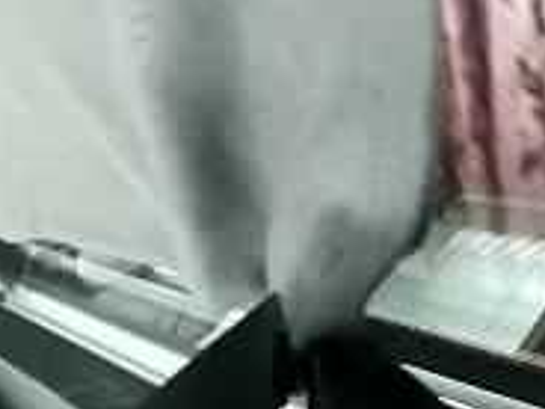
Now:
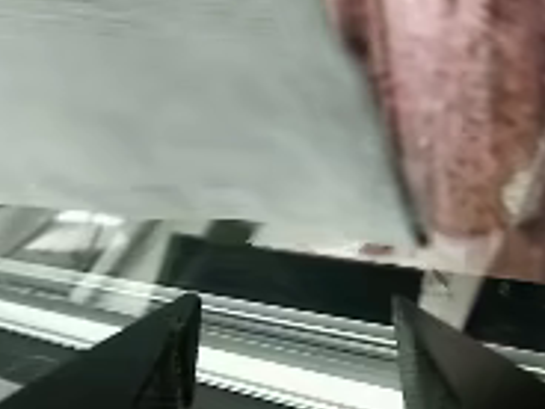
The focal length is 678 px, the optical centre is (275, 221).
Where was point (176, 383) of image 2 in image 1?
on the gripper
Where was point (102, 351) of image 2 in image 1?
on the gripper
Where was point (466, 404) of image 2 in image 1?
on the gripper
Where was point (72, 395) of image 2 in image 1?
on the gripper
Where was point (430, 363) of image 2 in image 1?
on the gripper
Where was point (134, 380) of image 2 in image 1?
on the gripper
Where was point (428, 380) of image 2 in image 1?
on the gripper
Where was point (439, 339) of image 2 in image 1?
on the gripper
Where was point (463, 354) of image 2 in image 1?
on the gripper
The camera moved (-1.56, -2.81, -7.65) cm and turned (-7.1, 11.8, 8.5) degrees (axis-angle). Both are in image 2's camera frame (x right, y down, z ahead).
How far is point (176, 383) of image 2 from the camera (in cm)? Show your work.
Same point in image 1: it moves with the camera, so can't triangulate
Depth by eye ≈ 14.1 cm
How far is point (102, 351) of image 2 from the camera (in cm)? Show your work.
Same point in image 1: it moves with the camera, so can't triangulate
Depth by eye ≈ 12.3 cm
